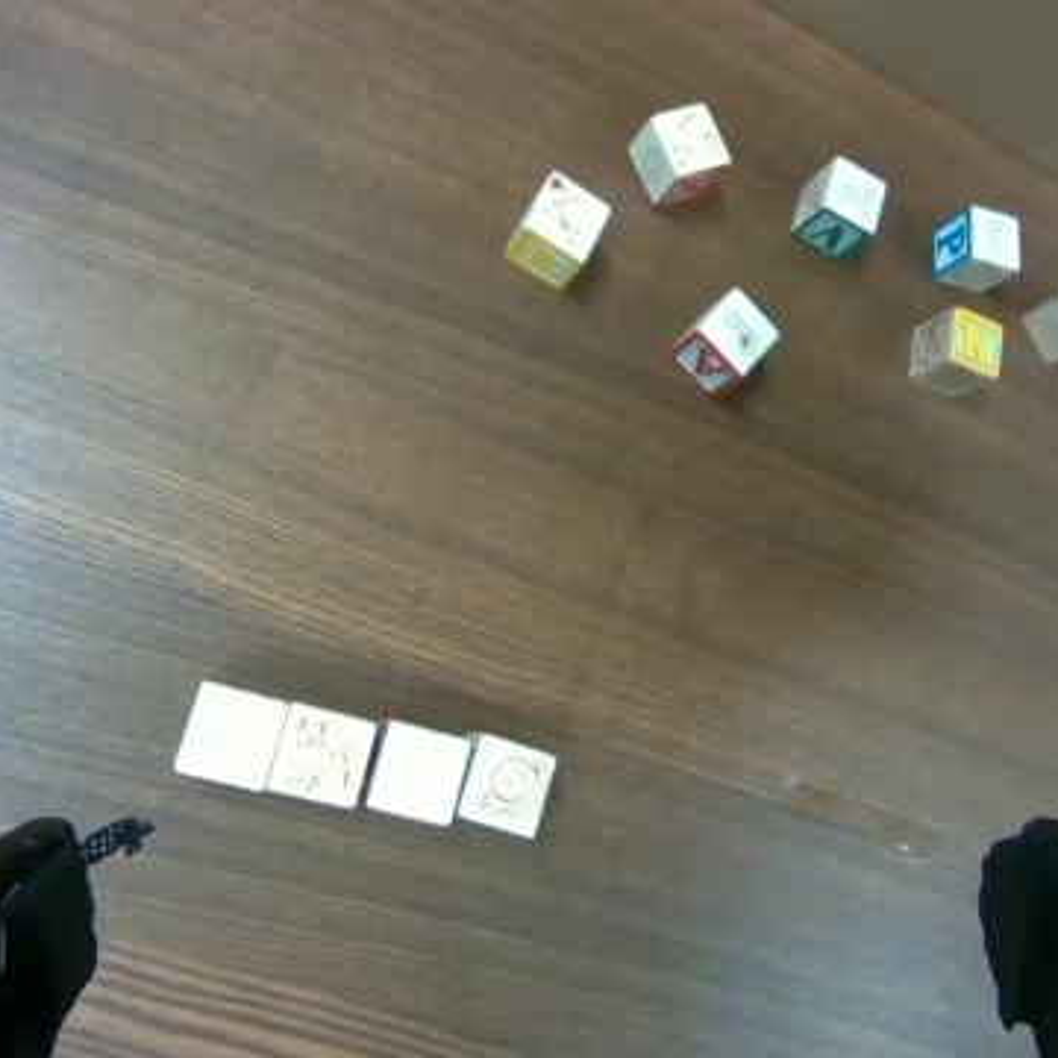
The white cube at pixel [512, 768] vs the yellow cube at pixel [956, 339]: smaller in real life is the white cube.
The white cube at pixel [512, 768] lies, in relation to the yellow cube at pixel [956, 339], on the left side of it in the image.
The white cube at pixel [512, 768] is the target; the vertical direction the yellow cube at pixel [956, 339] needs to travel in the image is down.
